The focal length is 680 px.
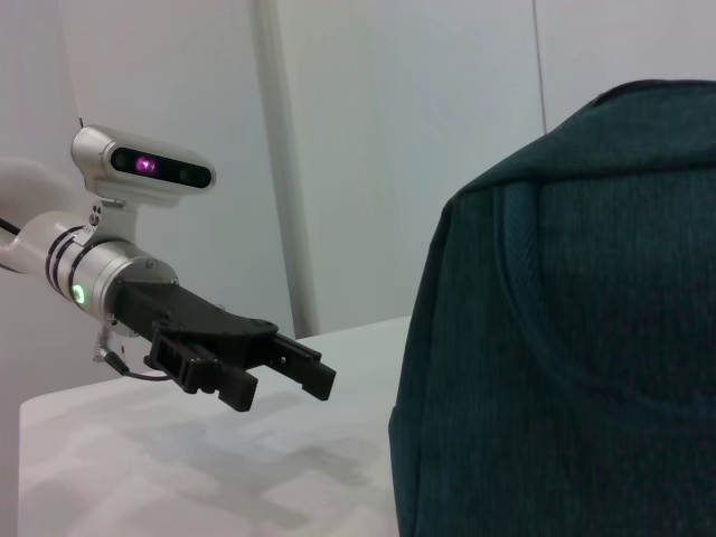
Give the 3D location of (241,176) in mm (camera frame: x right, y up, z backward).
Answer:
(-251, 190, -1368)

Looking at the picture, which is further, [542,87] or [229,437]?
[542,87]

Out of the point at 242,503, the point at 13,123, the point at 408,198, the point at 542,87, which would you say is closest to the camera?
the point at 242,503

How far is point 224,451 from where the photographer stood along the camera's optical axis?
0.47m

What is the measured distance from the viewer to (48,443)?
1.723 feet

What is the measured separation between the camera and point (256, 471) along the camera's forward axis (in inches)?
17.15

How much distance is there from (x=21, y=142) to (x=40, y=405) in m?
0.84

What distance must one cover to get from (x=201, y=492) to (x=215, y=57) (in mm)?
1075

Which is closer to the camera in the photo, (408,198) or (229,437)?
(229,437)

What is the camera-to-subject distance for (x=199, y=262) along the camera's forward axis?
1.38 m

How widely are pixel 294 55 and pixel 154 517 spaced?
967 millimetres

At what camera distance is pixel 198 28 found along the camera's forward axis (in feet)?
4.27

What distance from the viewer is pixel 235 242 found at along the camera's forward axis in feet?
4.56

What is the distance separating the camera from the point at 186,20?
129.4 cm

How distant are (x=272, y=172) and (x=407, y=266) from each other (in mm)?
490

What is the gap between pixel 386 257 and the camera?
1057 millimetres

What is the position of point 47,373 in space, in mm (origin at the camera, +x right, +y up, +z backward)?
(-628, -203, -1352)

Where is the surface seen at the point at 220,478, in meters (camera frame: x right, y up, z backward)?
(-0.091, -0.131, -0.430)

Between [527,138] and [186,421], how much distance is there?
46.3cm

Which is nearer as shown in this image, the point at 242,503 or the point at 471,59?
the point at 242,503

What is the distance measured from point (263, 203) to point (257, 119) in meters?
0.17

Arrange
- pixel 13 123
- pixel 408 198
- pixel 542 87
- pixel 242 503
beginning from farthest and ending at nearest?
1. pixel 13 123
2. pixel 408 198
3. pixel 542 87
4. pixel 242 503

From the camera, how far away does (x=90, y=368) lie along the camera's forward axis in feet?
4.51
